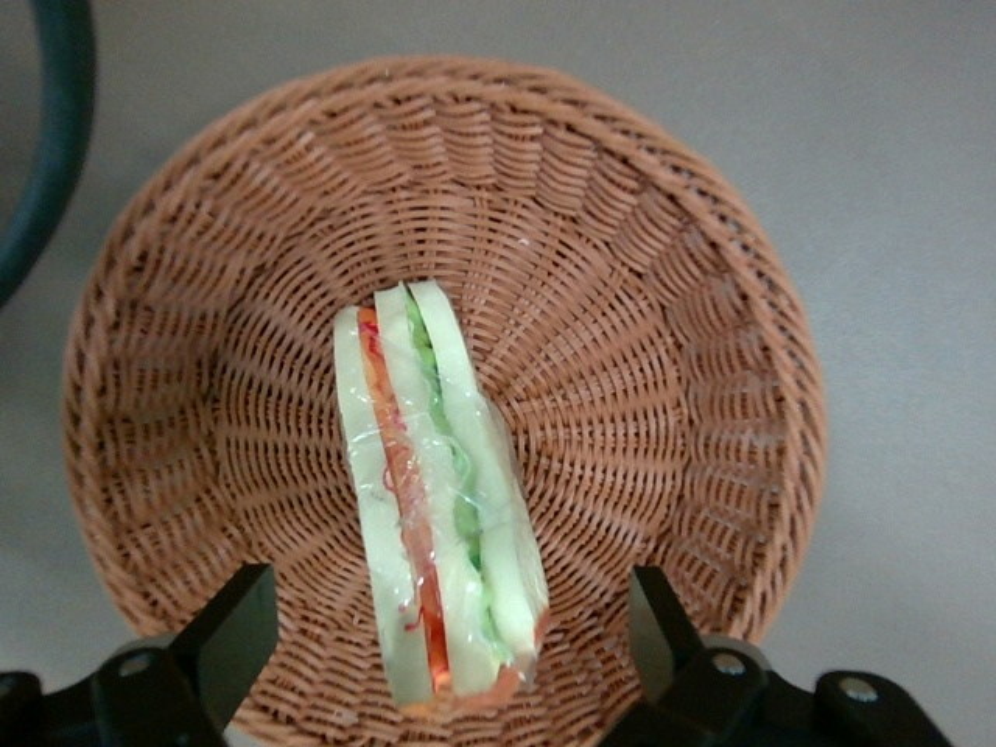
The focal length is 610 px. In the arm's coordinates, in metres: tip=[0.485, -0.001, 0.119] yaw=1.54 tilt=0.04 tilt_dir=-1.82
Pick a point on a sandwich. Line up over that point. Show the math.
Sandwich: pixel (438, 514)
Going straight down, the gripper lands at: (465, 542)
Error right in the image ~ -0.009 m
Error up in the image ~ 0.007 m
Image right, in the arm's axes = (cos(yaw), sin(yaw)) = (cos(1.54), sin(1.54)) = (0.031, 1.000)
Image up, in the arm's axes = (-sin(yaw), cos(yaw)) = (-1.000, 0.031)
Move = error right * image right + error up * image up = -0.009 * (0.031, 1.000) + 0.007 * (-1.000, 0.031) = (-0.007, -0.009) m
New position = tip + move = (0.485, -0.001) + (-0.007, -0.009) = (0.478, -0.010) m
Length of the move = sqrt((-0.007)**2 + (-0.009)**2) = 0.011 m
Lined up before the move (within 0.02 m)? 0.011 < 0.02, so yes
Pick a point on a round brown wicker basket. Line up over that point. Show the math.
Round brown wicker basket: pixel (654, 312)
Going straight down, the gripper lands at: (465, 542)
Error right in the image ~ 0.074 m
Error up in the image ~ 0.065 m
Image right, in the arm's axes = (cos(yaw), sin(yaw)) = (cos(1.54), sin(1.54)) = (0.031, 1.000)
Image up, in the arm's axes = (-sin(yaw), cos(yaw)) = (-1.000, 0.031)
Move = error right * image right + error up * image up = 0.074 * (0.031, 1.000) + 0.065 * (-1.000, 0.031) = (-0.063, 0.076) m
New position = tip + move = (0.485, -0.001) + (-0.063, 0.076) = (0.422, 0.075) m
Length of the move = sqrt((-0.063)**2 + 0.076**2) = 0.099 m
Lined up before the move (within 0.02 m)? 0.099 >= 0.02, so no
